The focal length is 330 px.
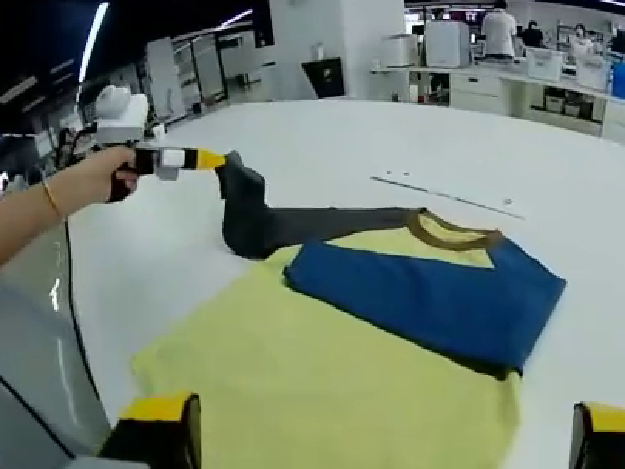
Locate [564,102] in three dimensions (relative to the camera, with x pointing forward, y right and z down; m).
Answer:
(3.286, 3.423, -1.983)

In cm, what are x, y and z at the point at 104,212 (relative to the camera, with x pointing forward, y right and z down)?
(81.9, -62.7, -7.3)

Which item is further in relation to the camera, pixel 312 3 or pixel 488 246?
pixel 312 3

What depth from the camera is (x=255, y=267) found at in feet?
1.42

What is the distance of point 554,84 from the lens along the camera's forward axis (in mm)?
1506

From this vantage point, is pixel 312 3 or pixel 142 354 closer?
pixel 142 354

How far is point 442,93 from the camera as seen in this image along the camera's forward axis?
313.5cm

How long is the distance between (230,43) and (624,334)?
7162 mm

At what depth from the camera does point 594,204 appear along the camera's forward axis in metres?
0.39

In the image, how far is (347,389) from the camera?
10.13 inches

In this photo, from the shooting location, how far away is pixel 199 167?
405 millimetres

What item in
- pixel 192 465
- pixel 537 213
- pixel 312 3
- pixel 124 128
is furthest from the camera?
pixel 312 3

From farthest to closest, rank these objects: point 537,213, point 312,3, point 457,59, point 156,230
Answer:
point 312,3 → point 457,59 → point 156,230 → point 537,213

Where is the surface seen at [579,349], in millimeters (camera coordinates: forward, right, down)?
(214, 247, 109)

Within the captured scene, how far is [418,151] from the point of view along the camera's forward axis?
68.3cm

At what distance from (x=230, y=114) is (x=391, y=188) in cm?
137.9

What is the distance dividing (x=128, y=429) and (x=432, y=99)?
12.400ft

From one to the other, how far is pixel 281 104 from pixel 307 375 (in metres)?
1.55

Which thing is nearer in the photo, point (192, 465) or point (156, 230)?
point (192, 465)

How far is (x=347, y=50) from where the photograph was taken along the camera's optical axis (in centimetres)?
260.9

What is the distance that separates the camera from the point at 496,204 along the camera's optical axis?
449mm

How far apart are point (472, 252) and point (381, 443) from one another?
258 mm

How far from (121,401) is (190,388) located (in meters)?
0.10
